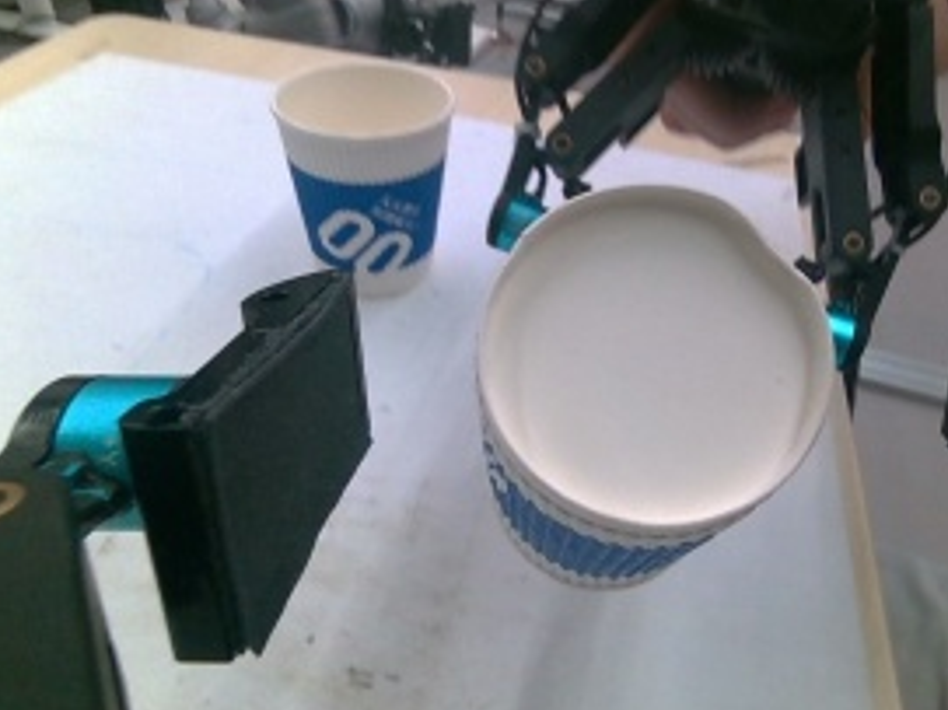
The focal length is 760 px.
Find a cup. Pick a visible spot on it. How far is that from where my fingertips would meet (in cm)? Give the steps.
Where the fingertips would meet: at (652, 353), depth ≈ 11.4 cm
Cup: at (362, 113), depth ≈ 37.0 cm
Forward = object depth - fingertip depth = 37.0 - 11.4 = 25.6 cm
Right of the fingertips ≈ -12.0 cm
Down from the fingertips ≈ -10.0 cm
Straight-line distance = sqrt(forward^2 + right^2 + down^2) = sqrt(25.6^2 + (-12.0)^2 + (-10.0)^2) = 30.0 cm
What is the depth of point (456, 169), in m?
0.475
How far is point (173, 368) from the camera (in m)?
0.319
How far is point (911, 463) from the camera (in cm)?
117.1
